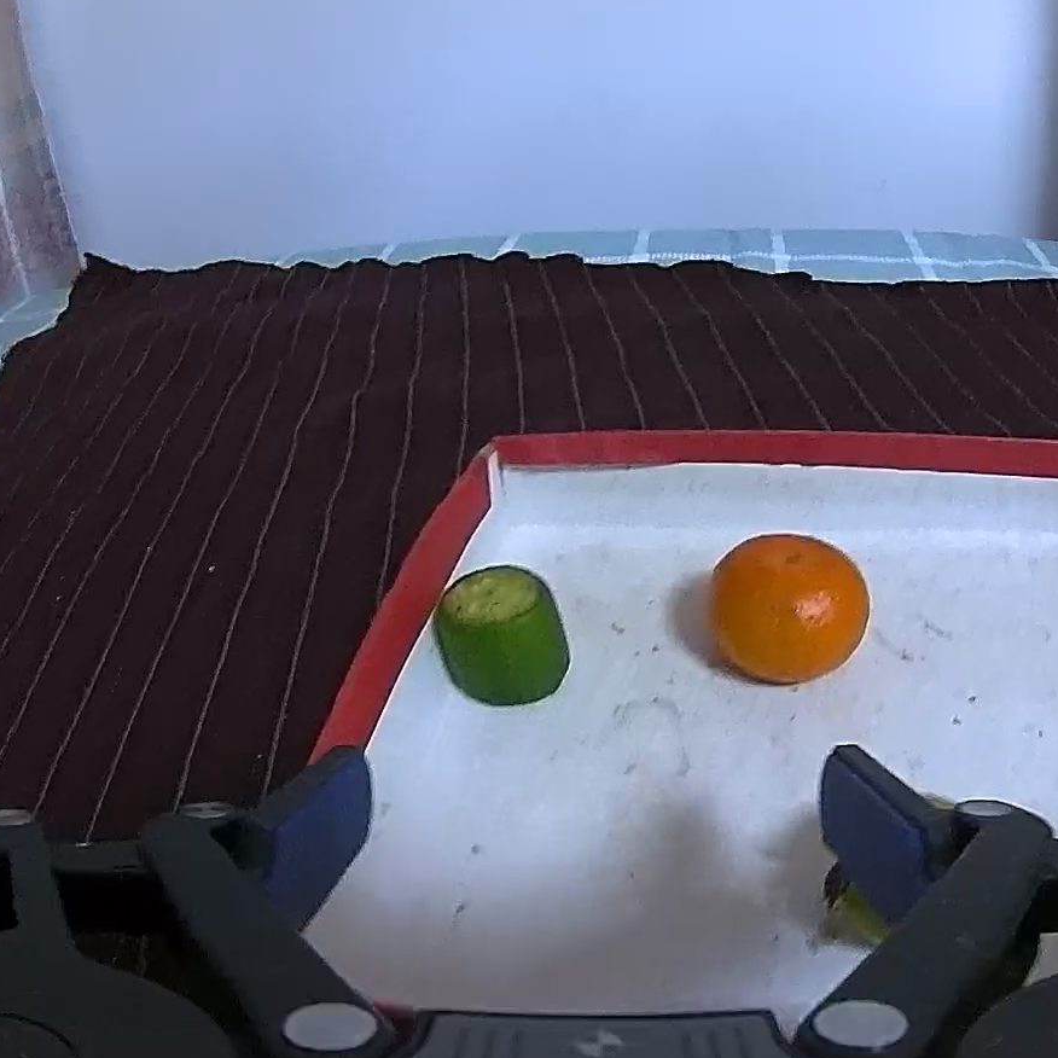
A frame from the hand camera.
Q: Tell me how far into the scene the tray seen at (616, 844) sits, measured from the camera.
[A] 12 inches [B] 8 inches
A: B
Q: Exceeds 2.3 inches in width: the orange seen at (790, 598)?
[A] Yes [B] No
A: B
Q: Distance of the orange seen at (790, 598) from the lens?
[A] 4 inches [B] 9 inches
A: B
